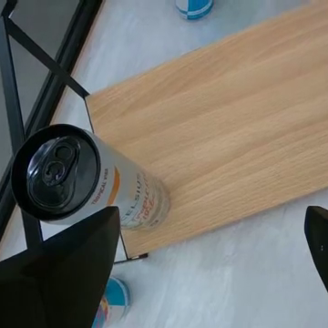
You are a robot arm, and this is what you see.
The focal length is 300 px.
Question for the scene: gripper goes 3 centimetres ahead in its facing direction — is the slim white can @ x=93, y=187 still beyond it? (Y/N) Y.
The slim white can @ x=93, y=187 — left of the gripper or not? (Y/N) Y.
